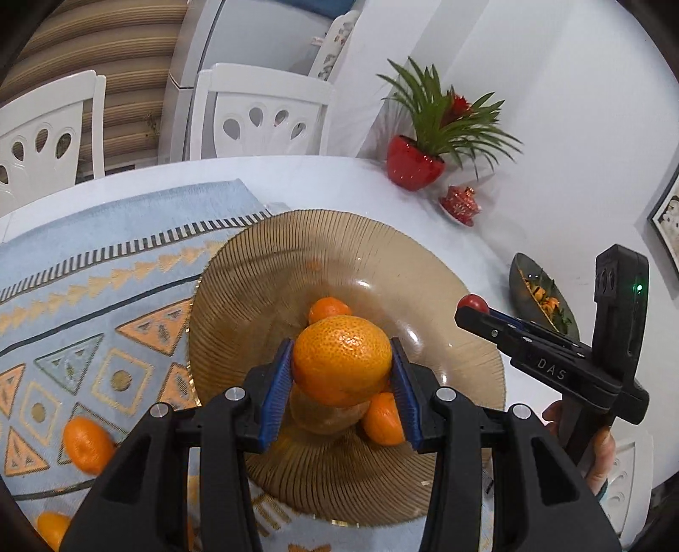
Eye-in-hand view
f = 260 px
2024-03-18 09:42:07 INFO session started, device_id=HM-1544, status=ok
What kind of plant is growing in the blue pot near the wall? The pot is red, not blue; it holds a leafy green plant.
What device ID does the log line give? HM-1544
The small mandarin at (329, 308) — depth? The small mandarin at (329, 308) sits about 226 millimeters away.
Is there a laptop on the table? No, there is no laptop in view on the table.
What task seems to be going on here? A gripper seems to be moving an orange citrus fruit into or out of a glass bowl.
